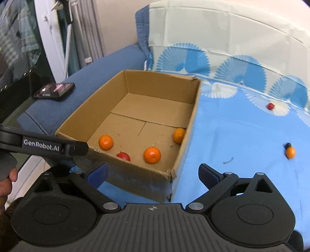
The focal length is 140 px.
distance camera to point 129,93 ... 0.56 m
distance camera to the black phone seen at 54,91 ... 0.35 m
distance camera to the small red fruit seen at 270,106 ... 0.47 m
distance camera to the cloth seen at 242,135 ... 0.41 m
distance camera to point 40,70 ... 1.06 m
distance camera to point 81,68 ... 0.82 m
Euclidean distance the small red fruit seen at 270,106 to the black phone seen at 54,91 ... 0.81 m
